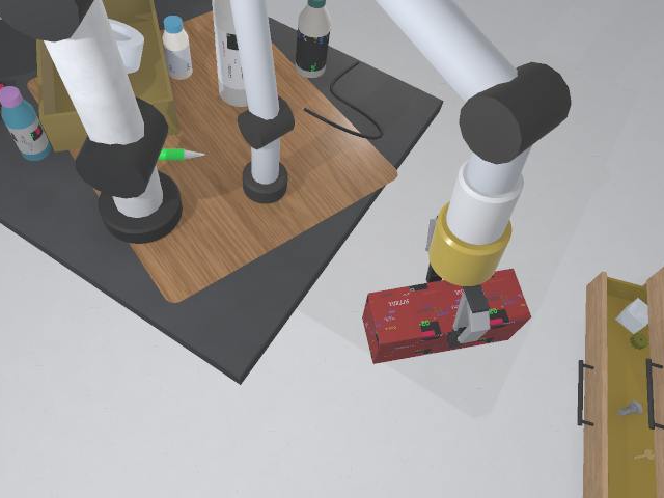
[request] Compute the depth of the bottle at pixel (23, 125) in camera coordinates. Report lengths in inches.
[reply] 32.0
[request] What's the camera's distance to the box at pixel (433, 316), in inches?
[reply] 25.9
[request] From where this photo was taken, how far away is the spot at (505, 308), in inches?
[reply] 26.2
